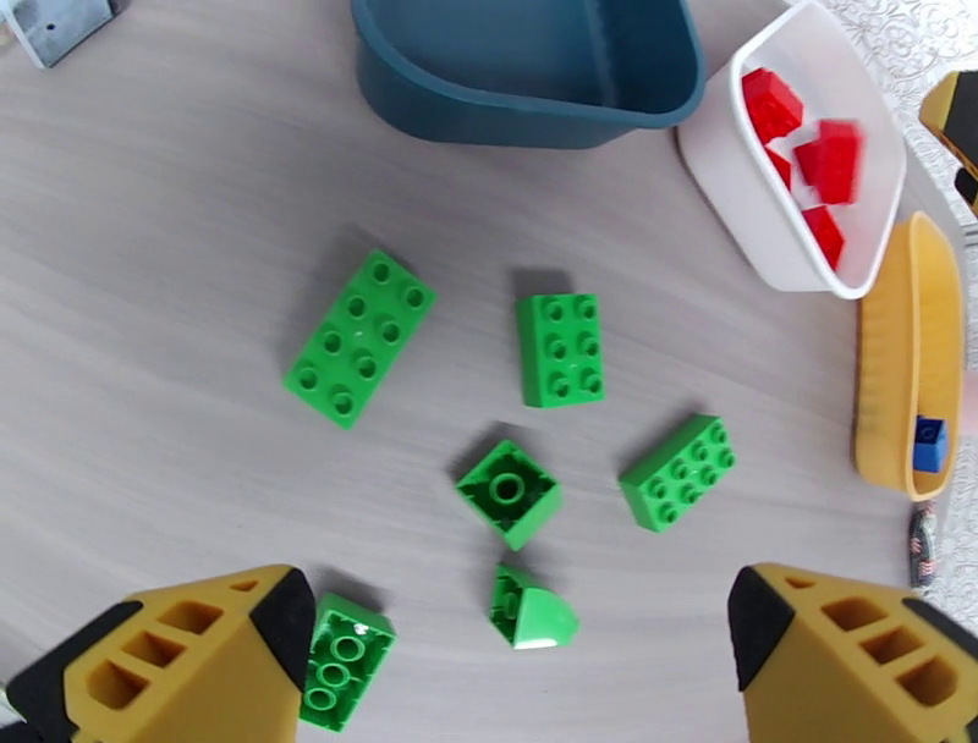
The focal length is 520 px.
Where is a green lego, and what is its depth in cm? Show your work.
Pixel: (341, 367)
Edge pixels: (314, 407), (405, 270)
Size in pixels = √((405 - 314)² + (407 - 270)²) = 164 px
Real size ≈ 6.3 cm
Distance = focal length × real size / size in pixels = 520 × 6.3 / 164 = 20.0 cm
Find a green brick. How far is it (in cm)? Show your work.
Pixel: (558, 323)
Edge pixels: (556, 294), (565, 405)
Size in pixels = √((565 - 556)² + (405 - 294)²) = 111 px
Real size ≈ 4.7 cm
Distance = focal length × real size / size in pixels = 520 × 4.7 / 111 = 22.0 cm
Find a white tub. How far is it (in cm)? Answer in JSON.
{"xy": [806, 48], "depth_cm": 29.2}
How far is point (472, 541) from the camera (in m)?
0.223
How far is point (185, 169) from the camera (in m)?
0.175
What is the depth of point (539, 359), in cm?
21.7
